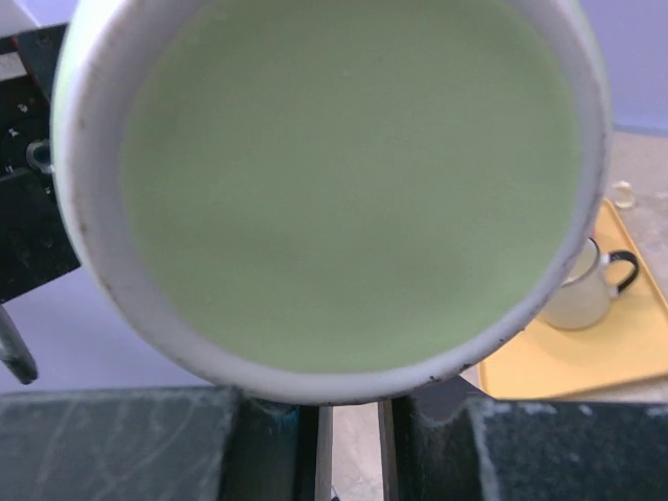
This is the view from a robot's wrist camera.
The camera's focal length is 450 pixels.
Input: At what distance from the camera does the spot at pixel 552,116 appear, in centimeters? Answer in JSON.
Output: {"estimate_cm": 6.6}
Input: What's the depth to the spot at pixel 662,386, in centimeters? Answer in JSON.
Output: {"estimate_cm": 42.7}
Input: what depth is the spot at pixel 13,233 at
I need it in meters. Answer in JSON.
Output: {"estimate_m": 0.203}
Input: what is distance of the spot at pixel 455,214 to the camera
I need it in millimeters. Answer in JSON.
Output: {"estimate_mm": 70}
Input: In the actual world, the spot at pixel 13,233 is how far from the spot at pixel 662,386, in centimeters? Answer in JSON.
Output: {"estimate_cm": 53.7}
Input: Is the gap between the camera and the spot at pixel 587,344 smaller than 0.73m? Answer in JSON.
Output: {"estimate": true}
